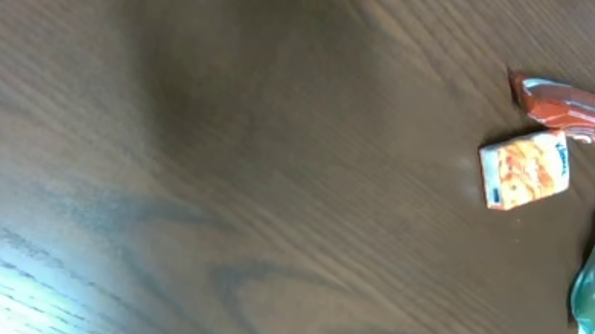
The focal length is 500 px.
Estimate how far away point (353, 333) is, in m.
0.397
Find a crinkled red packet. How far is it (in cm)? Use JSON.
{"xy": [571, 110], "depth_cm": 42.8}
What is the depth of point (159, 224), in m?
0.332
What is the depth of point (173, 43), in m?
0.322
